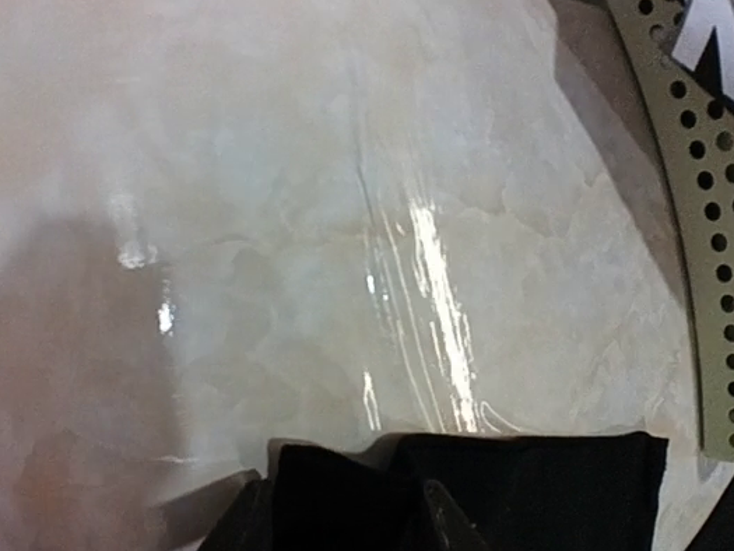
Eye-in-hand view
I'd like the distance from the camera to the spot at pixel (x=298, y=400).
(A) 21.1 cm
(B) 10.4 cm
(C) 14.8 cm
B
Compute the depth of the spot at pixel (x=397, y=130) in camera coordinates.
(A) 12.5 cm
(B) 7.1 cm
A
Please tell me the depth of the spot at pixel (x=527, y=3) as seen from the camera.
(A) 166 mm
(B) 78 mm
A
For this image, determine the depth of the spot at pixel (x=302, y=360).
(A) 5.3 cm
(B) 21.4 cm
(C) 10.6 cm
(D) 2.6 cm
C
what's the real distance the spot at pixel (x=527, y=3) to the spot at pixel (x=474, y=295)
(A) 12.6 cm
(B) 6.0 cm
A
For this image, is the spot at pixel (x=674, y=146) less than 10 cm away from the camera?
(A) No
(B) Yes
A
